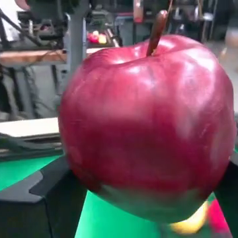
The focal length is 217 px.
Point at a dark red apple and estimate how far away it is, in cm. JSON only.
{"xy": [147, 125], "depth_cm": 6.3}
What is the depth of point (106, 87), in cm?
6.7
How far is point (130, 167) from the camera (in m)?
0.067
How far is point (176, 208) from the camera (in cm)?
7.4
